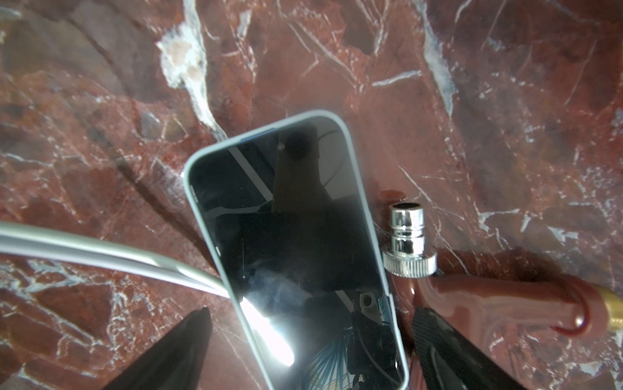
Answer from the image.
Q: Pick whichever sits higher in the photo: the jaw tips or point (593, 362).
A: the jaw tips
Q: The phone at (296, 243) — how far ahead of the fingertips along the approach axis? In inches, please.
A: 0.7
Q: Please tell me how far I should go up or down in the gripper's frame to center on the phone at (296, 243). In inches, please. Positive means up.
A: 0.9
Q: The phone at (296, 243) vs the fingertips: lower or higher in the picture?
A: higher
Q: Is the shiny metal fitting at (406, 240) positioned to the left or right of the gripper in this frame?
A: right
